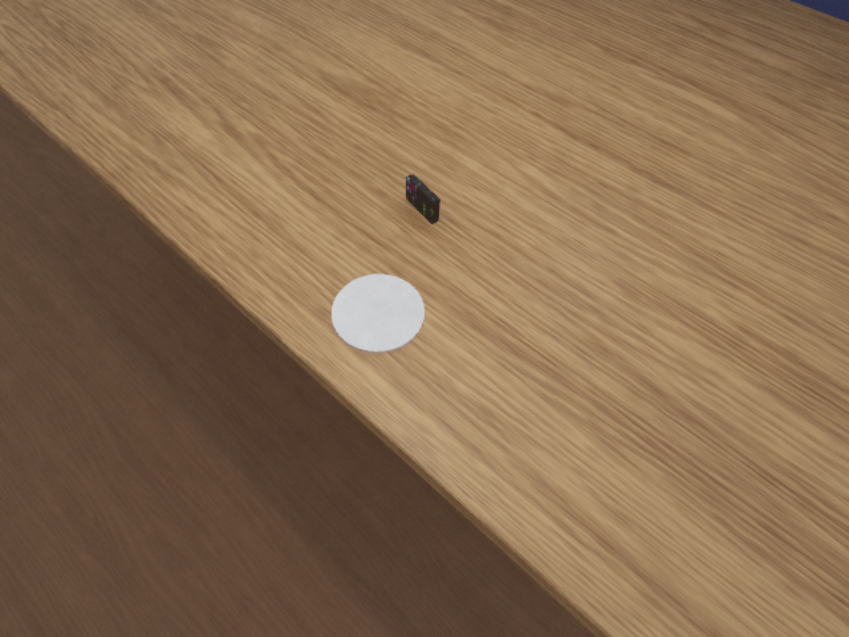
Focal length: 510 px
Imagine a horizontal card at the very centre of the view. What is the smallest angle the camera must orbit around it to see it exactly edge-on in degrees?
57 deg
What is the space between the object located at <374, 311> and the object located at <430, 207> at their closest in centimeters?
9.1 centimetres
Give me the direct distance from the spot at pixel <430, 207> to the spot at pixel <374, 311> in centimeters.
14.5 centimetres
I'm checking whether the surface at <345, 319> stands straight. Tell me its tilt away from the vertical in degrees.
90 deg
